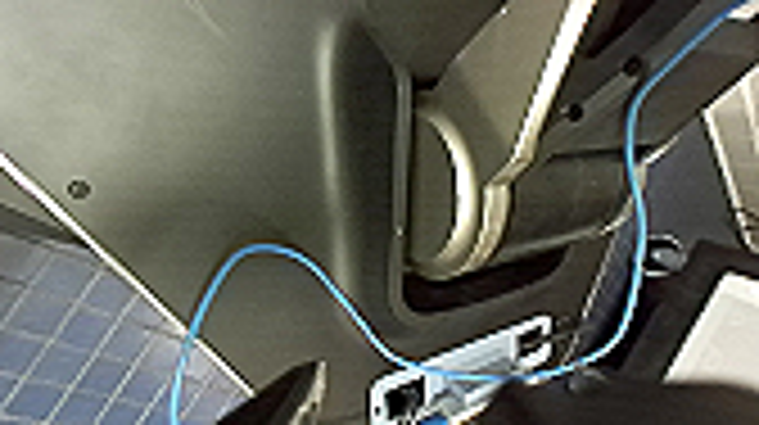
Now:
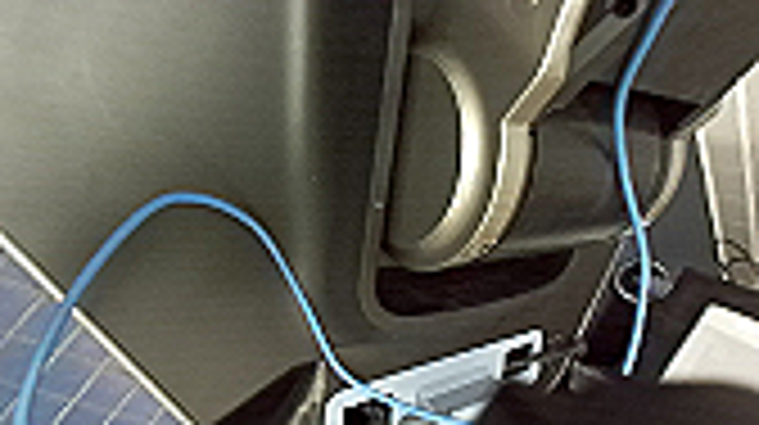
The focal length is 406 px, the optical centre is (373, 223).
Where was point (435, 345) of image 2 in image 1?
[457, 334]
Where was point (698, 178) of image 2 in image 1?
[707, 148]
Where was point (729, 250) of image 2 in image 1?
[744, 218]
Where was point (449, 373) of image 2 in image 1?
[471, 355]
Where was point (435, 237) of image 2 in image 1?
[445, 255]
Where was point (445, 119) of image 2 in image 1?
[443, 174]
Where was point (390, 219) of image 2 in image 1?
[411, 238]
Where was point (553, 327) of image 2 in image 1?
[559, 310]
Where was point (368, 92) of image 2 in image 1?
[384, 149]
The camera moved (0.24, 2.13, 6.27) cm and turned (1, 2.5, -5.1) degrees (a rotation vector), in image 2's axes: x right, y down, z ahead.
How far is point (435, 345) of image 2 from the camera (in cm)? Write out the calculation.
Same point in image 1: (457, 334)
Lens distortion: small
Corrected for the turn = (457, 334) rotated by (-1, -2.5, 5.1) degrees = (429, 347)
Parallax in x = 429 - 435 = -6 px, too small to triangulate
Depth ≈ 30.4 cm
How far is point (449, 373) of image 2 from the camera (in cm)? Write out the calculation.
Same point in image 1: (471, 355)
Lens distortion: small
Corrected for the turn = (471, 355) rotated by (-1, -2.5, 5.1) degrees = (441, 369)
Parallax in x = 441 - 449 = -8 px, too small to triangulate
Depth ≈ 31.5 cm
